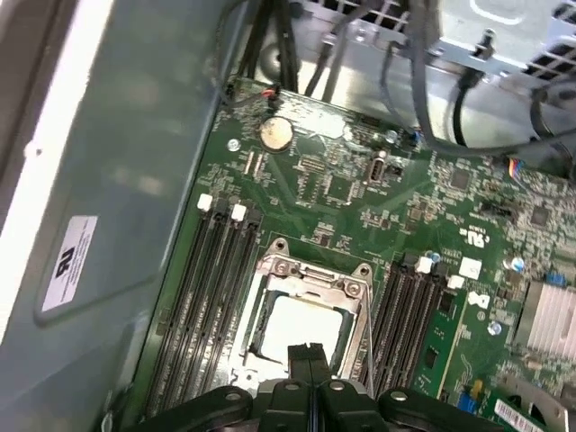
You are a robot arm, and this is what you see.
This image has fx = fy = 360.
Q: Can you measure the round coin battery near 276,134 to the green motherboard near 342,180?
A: Close to 5.0 cm.
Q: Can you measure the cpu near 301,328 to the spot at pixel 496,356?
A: Close to 12.9 cm.
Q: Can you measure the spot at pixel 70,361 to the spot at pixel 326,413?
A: Close to 9.9 cm.
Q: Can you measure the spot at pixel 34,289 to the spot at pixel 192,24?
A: Close to 12.2 cm.
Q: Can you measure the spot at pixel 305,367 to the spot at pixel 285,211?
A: Close to 11.1 cm.
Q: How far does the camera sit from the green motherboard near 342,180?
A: Its depth is about 22.8 cm.
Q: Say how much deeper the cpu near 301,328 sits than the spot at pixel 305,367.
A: It's 8.3 cm farther away.
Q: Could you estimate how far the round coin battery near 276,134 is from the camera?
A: 22.1 cm from the camera.
